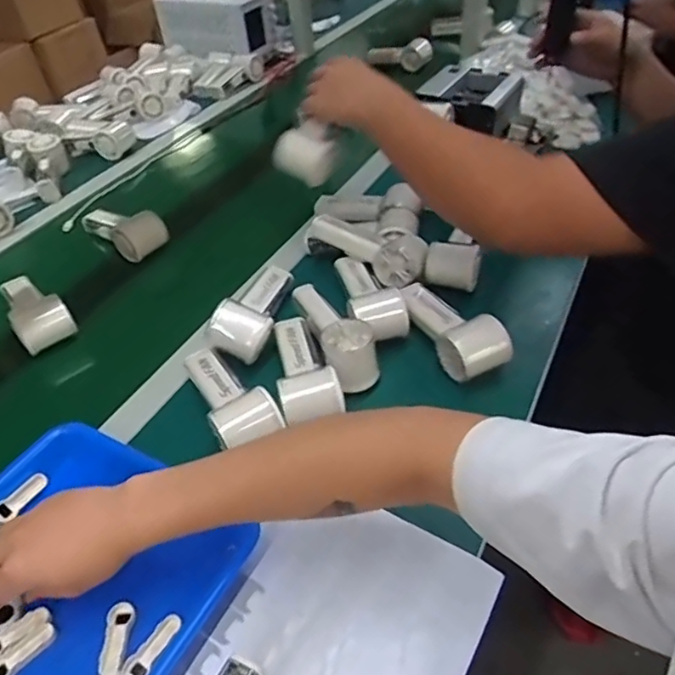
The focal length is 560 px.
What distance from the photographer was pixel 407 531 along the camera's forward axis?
1.551 feet

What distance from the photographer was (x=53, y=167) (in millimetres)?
1007

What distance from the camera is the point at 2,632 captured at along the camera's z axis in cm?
43.0

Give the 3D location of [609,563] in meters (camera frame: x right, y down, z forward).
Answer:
(0.130, 0.108, 0.269)

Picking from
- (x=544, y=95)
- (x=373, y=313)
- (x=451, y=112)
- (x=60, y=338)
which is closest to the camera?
(x=373, y=313)

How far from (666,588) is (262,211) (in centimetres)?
71.3

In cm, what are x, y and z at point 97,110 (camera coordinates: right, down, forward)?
(-50.6, -47.9, 118.5)

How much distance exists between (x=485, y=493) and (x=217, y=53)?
129.2 centimetres

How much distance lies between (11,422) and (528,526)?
1.986 feet

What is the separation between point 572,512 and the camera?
0.28 metres

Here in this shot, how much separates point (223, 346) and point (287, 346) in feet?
0.24

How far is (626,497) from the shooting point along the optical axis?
263 millimetres

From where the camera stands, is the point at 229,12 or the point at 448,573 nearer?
the point at 448,573

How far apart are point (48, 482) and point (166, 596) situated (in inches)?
6.79

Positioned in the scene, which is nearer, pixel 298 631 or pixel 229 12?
pixel 298 631

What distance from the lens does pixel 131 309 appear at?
82.4 centimetres

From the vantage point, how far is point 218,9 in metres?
1.25

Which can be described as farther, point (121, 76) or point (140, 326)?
point (121, 76)

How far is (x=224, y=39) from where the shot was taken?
51.58 inches

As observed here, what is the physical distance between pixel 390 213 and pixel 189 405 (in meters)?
0.38

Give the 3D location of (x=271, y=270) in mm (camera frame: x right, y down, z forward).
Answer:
(-82, -83, 699)

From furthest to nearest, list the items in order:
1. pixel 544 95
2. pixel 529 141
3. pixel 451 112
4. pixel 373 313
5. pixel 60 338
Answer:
1. pixel 544 95
2. pixel 529 141
3. pixel 451 112
4. pixel 60 338
5. pixel 373 313

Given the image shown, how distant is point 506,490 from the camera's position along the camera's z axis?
31.2cm
